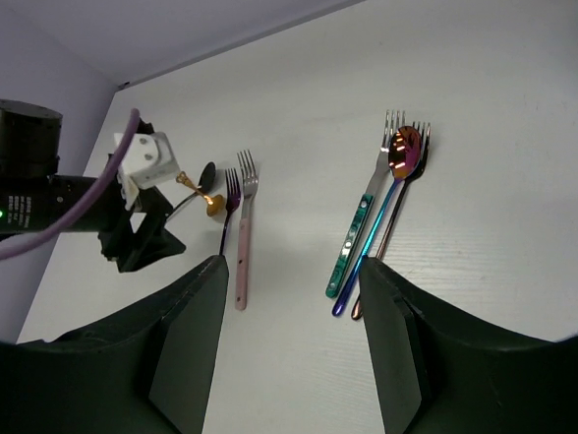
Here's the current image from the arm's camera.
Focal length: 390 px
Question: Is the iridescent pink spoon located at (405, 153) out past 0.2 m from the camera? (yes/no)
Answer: yes

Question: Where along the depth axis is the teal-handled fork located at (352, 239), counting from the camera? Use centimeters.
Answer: About 40 cm.

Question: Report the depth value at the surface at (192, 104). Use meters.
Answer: Close to 0.69 m.

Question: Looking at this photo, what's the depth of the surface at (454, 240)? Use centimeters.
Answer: 35 cm.

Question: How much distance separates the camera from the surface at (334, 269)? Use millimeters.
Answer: The depth is 401 mm.

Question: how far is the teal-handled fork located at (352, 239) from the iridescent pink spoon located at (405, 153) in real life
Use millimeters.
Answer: Around 103 mm.

